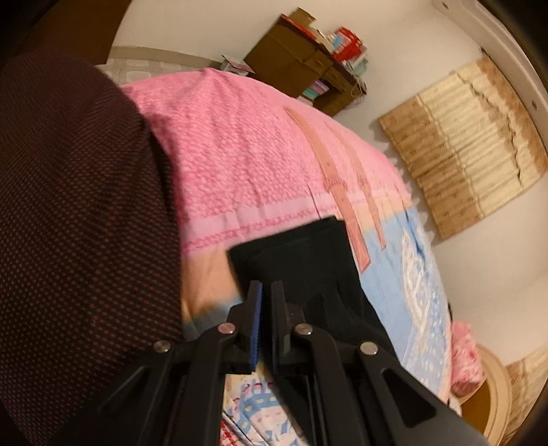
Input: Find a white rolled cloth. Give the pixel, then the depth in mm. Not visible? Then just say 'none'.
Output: none
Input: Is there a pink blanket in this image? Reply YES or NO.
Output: YES
